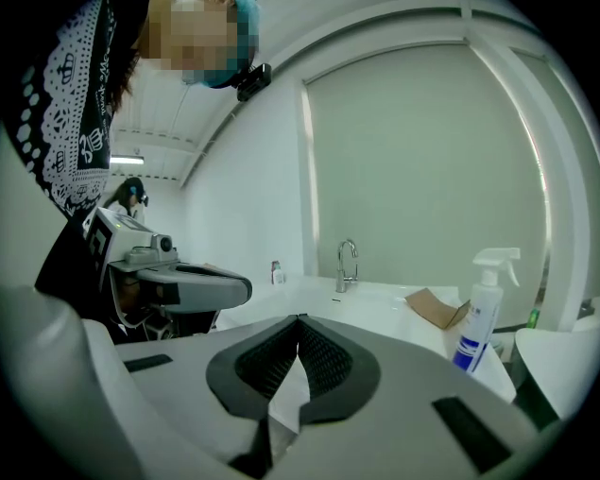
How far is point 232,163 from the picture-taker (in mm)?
1353

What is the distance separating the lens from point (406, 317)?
1.211 feet

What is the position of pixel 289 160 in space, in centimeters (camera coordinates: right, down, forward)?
(-7.1, -54.5, 88.6)

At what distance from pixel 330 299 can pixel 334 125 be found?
1.130 metres

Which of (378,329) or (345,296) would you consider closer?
(378,329)

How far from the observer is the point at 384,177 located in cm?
68.8

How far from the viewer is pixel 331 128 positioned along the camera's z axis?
0.855 m

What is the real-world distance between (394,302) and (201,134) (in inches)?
122.09

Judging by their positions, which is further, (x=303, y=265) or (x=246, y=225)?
(x=246, y=225)

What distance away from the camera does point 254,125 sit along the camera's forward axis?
114.0 centimetres

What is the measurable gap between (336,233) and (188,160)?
3.321m

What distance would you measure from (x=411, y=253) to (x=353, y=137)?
790 millimetres

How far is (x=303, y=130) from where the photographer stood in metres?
0.906

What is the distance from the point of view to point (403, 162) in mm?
615

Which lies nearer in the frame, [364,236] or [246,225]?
[364,236]

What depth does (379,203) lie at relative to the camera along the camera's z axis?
71.3 cm

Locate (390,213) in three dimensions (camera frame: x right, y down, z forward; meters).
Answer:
(0.493, -0.150, 0.680)

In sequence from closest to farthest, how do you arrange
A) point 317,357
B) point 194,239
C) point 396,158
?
point 317,357
point 396,158
point 194,239

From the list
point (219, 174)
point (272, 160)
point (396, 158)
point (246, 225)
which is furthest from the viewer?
point (219, 174)

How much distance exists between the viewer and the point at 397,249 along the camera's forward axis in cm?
66.6

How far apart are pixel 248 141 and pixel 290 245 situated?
1.152m

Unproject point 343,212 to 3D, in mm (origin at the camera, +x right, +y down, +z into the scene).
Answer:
(270, -174, 843)

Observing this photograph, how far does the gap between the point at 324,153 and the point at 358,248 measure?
0.696 metres
